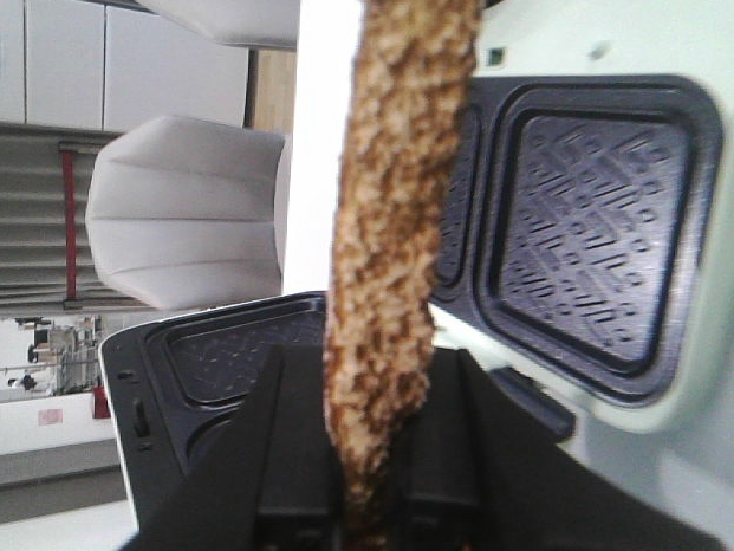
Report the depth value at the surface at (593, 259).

258 mm

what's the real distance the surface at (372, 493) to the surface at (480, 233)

243 mm

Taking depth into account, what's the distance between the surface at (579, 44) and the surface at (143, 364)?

272 mm

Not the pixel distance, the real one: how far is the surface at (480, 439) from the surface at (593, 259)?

195 mm

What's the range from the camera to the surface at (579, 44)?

255 mm

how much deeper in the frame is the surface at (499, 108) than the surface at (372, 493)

207 mm

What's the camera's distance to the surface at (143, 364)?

321 mm

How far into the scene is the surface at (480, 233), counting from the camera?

320 mm

